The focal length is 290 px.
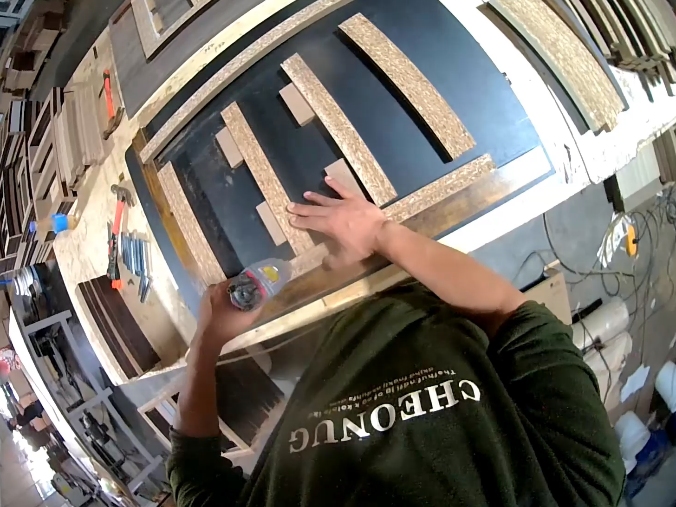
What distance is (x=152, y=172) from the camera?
527mm

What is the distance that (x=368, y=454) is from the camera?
0.587 feet

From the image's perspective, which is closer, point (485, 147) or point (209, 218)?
point (485, 147)

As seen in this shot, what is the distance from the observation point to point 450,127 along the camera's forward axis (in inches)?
15.46

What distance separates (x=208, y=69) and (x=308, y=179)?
1.125 feet

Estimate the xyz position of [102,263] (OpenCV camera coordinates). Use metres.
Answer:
(-0.734, 0.031, 0.667)

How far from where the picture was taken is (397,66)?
1.270 feet

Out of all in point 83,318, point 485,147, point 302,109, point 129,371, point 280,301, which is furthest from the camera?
point 83,318

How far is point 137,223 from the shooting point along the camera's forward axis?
23.86 inches

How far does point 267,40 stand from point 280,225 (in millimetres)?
362

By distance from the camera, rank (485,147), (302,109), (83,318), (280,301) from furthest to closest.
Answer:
(83,318) → (280,301) → (302,109) → (485,147)

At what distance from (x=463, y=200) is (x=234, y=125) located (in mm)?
416

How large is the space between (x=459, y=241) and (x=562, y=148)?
0.285m

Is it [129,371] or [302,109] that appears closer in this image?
[302,109]

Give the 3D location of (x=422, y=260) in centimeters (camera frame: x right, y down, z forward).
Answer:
(10.8, 0.9, 35.6)

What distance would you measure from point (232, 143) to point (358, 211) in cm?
27.2

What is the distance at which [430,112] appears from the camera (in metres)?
0.394

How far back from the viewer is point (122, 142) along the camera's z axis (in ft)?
1.906

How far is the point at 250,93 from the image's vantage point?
45.5 cm

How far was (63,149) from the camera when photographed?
57.6 cm

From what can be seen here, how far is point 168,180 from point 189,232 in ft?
0.419

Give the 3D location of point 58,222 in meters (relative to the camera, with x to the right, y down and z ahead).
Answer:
(-0.955, -0.110, 0.620)

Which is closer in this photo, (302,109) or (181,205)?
(302,109)
